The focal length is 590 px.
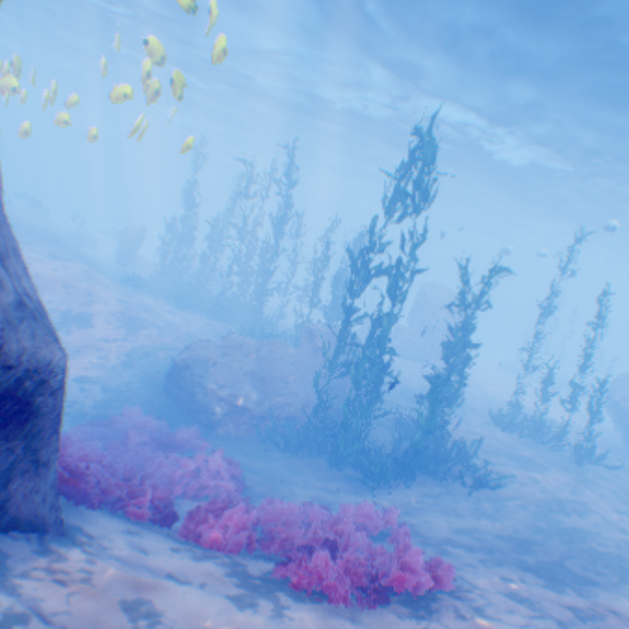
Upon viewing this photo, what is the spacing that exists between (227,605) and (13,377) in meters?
2.95

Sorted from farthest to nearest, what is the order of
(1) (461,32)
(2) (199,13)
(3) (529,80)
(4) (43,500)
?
(2) (199,13), (3) (529,80), (1) (461,32), (4) (43,500)

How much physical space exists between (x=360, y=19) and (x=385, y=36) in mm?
1244

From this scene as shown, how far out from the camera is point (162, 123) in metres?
63.0

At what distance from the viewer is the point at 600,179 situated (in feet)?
107

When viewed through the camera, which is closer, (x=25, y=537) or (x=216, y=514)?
(x=25, y=537)

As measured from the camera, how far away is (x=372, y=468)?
1494 cm

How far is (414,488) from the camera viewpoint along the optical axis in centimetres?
1360

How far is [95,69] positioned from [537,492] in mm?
45779

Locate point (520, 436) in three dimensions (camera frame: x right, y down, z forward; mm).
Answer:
(7149, 4273, 19610)

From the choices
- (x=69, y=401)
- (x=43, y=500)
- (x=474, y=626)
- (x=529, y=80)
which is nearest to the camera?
(x=43, y=500)

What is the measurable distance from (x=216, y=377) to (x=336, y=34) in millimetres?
16205

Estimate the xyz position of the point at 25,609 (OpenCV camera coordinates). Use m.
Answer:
(-2.29, 2.37, 4.76)

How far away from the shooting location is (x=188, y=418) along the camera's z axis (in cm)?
1673

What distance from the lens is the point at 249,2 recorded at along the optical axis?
2524cm

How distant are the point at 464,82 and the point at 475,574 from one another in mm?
22287

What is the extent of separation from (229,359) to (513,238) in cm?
5447

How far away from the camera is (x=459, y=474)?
1409cm

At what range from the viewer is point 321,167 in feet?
193

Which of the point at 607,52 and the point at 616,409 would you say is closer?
the point at 607,52

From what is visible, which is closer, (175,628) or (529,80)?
(175,628)

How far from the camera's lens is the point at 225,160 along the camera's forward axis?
250 ft

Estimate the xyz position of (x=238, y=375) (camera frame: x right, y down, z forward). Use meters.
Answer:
(-2.06, 1.80, 16.81)
